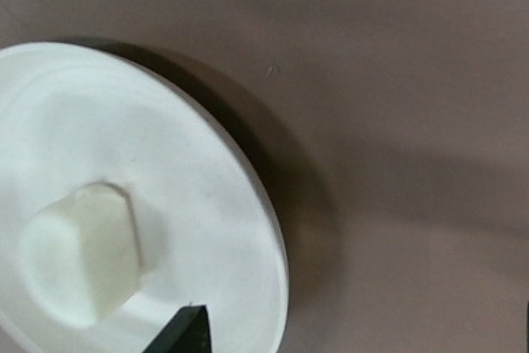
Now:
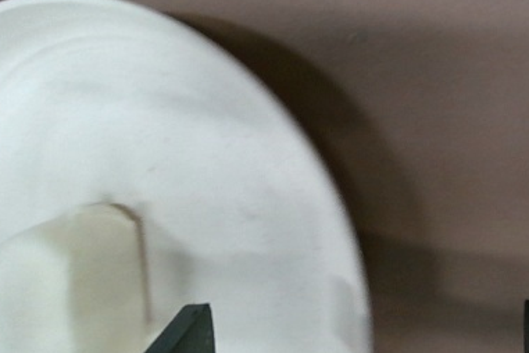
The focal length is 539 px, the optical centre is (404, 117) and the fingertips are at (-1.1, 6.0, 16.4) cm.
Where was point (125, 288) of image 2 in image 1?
[122, 244]
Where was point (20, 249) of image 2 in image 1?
[43, 221]
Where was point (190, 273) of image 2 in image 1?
[169, 232]
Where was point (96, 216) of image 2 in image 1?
[96, 195]
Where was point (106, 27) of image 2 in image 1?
[89, 60]
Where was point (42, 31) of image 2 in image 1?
[42, 61]
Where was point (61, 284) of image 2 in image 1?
[75, 245]
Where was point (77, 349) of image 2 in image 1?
[90, 288]
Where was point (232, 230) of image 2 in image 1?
[195, 203]
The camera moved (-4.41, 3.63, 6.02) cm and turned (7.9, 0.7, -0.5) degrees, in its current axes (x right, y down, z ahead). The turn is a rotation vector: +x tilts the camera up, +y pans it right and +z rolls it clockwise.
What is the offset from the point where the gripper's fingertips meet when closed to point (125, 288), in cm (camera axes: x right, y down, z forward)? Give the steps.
In image 1: (122, 244)
Lens distortion: small
Corrected for the turn = (122, 244) rotated by (-7.9, -0.7, 0.5) degrees = (100, 324)
Shift in y = 324 - 288 = 36 px
Pixels from centre = 324 - 117 = 207 px
Depth = (focal length * move down - pixels from centre * move ahead) / shift = (539 * 3.63 - 207 * 6.02) / 36 = (1956.57 - 1246.14) / 36 = 710.43 / 36 = 19.7 cm
Right of the camera = (x - centre x) * depth / focal length = (125 - 404) * 19.7 / 539 = -10.2 cm
Down from the camera = (y - centre y) * depth / focal length = (288 - 117) * 19.7 / 539 = 6.2 cm
Offset = (right, down, depth) - fingertips = (-10.2, 6.2, 19.7) - (-1.1, 6.0, 16.4) = (-9.1, 0.2, 3.3) cm
Would closing now pinch that exact spot? no
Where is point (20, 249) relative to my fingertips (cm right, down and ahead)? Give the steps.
In image 1: (43, 221)
Lens distortion: small
Corrected for the turn = (43, 221) rotated by (-7.9, -0.7, 0.5) degrees = (18, 299)
Shift in y = 299 - 249 = 50 px
Pixels from centre = 299 - 117 = 182 px
Depth = (focal length * move down - pixels from centre * move ahead) / shift = (539 * 3.63 - 182 * 6.02) / 50 = (1956.57 - 1095.64) / 50 = 860.93 / 50 = 17.2 cm
Right of the camera: about -12.4 cm
Down from the camera: about 4.3 cm
Offset = (right, down, depth) - fingertips = (-12.4, 4.3, 17.2) - (-1.1, 6.0, 16.4) = (-11.3, -1.7, 0.8) cm
Would closing now pinch that exact spot? no
